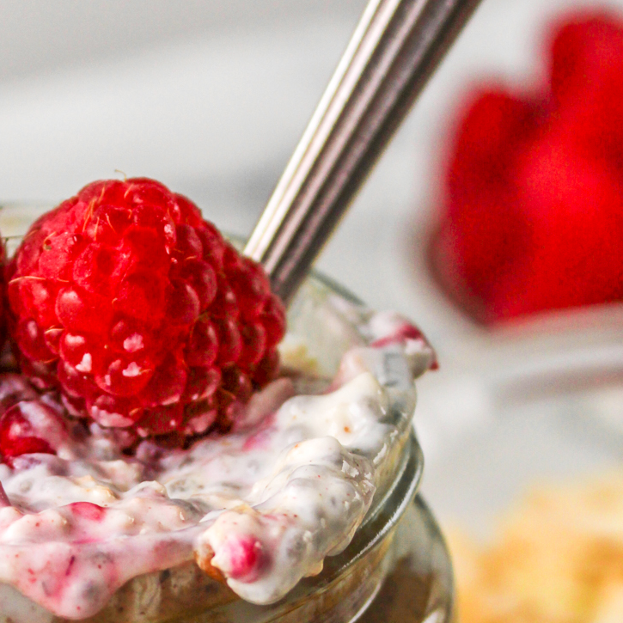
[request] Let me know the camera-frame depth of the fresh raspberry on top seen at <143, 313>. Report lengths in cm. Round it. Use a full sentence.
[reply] From where the picture was taken, the fresh raspberry on top seen at <143, 313> is about 25 centimeters away.
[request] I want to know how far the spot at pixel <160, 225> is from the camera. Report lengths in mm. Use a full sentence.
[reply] Looking through the camera, the spot at pixel <160, 225> is about 254 millimeters away.
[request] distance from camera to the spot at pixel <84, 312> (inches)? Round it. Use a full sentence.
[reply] In this image, the depth of the spot at pixel <84, 312> is roughly 10 inches.
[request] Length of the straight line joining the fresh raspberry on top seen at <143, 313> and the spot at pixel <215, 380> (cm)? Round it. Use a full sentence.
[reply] A string stretched from the fresh raspberry on top seen at <143, 313> to the spot at pixel <215, 380> would measure 1 centimeter.
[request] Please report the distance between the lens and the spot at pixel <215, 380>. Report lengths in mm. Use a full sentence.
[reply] The distance between the lens and the spot at pixel <215, 380> is 256 millimeters.
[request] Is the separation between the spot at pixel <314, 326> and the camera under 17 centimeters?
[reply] no
